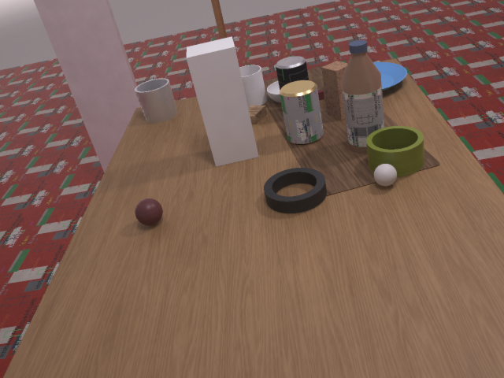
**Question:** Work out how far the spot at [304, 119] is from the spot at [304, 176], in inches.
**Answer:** 5.9 in

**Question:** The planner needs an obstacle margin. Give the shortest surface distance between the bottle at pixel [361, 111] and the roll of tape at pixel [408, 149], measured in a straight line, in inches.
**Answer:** 0.3 in

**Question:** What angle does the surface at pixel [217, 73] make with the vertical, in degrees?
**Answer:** 0 degrees

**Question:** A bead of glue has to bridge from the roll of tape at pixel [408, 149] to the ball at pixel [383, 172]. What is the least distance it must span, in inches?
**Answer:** 0.2 in

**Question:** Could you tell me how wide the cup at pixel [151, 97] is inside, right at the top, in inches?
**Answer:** 3.1 in

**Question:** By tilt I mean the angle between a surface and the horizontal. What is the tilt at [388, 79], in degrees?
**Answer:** 2 degrees

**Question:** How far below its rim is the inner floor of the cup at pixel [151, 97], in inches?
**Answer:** 3.1 in

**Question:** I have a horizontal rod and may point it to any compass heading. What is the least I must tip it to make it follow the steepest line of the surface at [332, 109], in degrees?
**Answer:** 90 degrees

